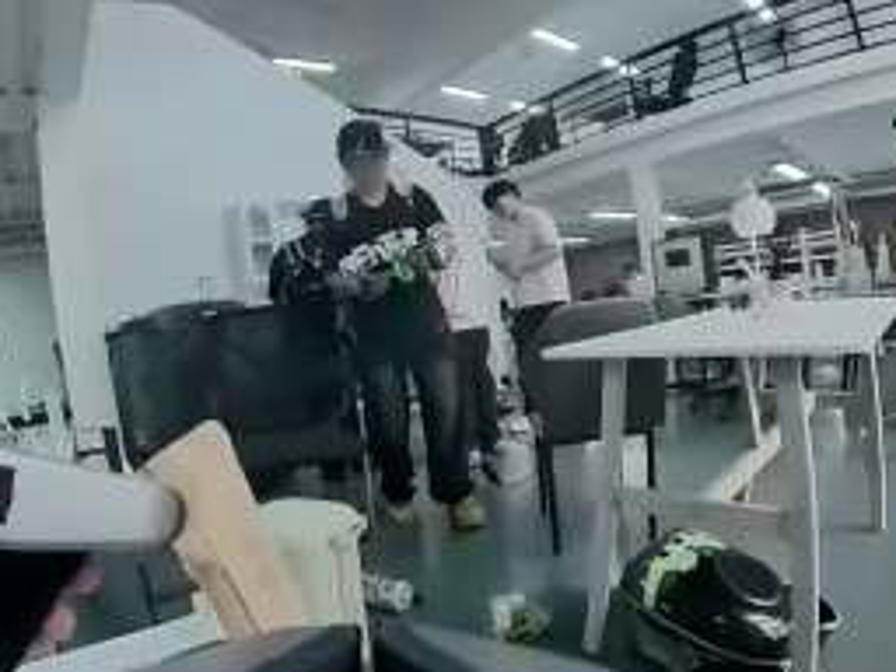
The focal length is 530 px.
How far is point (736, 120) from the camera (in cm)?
411.7
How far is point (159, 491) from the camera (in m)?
0.182
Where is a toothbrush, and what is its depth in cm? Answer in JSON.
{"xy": [201, 537], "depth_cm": 19.1}
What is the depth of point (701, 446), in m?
2.501
